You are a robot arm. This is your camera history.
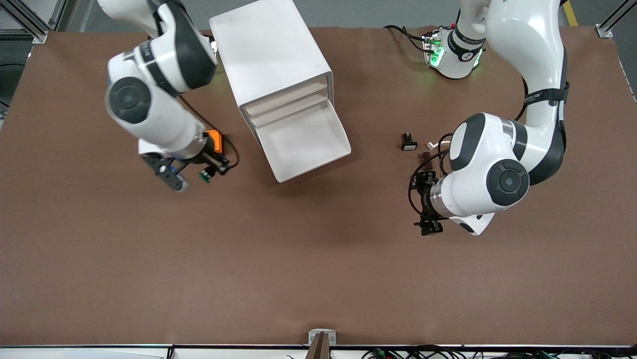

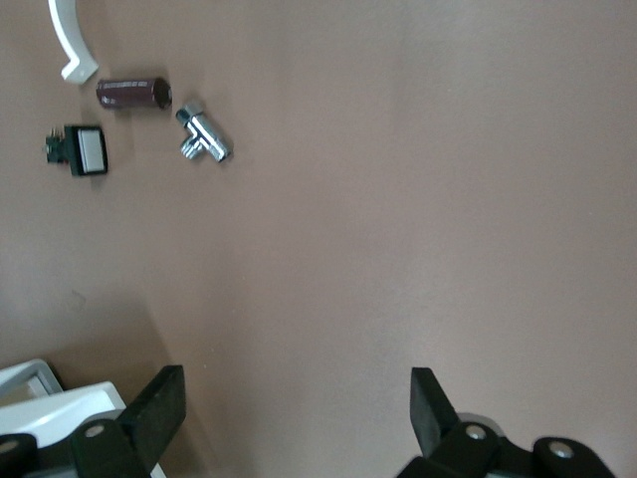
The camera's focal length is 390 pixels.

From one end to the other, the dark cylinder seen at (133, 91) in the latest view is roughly 2.6 inches.
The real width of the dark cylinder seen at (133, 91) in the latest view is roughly 1.0 inches.
